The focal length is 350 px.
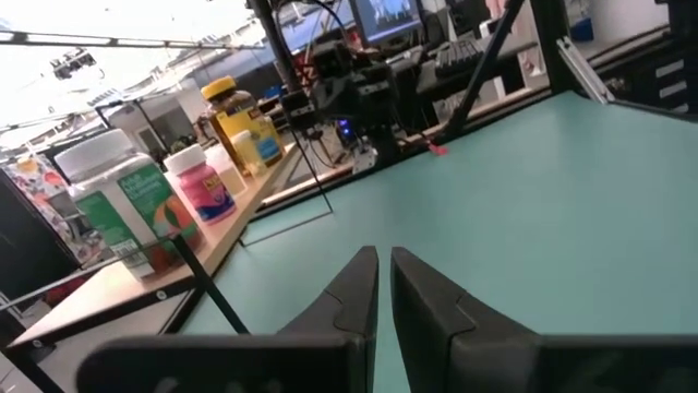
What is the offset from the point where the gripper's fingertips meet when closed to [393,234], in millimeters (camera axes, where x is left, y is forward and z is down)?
(-38, 303, 21)

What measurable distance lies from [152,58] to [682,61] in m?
4.507

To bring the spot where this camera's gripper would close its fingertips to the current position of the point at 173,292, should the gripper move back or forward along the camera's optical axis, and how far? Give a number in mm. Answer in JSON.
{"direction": "forward", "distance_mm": 162}

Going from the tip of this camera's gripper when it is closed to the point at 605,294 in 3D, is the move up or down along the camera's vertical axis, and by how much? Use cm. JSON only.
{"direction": "down", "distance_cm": 4.5}

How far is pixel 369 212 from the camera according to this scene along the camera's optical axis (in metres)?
0.486

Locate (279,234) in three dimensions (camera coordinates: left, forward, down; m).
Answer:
(0.115, 0.559, 0.055)

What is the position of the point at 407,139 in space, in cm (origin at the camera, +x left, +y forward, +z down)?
(-10.1, 65.1, -11.1)

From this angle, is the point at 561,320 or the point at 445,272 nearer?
the point at 561,320

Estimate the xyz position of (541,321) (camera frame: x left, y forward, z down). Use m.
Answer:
(-0.130, 0.241, 0.084)

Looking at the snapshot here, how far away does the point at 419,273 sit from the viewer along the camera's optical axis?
0.084 m

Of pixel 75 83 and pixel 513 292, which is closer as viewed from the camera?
pixel 513 292

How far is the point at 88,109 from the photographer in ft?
12.198

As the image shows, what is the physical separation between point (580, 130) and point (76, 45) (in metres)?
4.658

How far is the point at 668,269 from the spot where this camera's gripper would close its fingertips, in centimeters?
23.5

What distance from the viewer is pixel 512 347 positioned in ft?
0.129

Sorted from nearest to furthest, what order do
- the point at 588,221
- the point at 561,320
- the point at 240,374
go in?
1. the point at 240,374
2. the point at 561,320
3. the point at 588,221

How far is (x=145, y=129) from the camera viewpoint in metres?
3.971

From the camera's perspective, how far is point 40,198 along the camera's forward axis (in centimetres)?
340.1

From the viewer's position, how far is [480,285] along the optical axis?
29.2cm

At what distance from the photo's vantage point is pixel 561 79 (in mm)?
600

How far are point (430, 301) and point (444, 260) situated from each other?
28.1 cm

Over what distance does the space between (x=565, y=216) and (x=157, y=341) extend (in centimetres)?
34.7

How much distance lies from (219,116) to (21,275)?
412.8cm

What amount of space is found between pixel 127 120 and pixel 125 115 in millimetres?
59

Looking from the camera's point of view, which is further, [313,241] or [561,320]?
[313,241]

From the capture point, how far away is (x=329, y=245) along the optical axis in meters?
0.459

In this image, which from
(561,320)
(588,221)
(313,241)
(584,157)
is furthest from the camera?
(313,241)
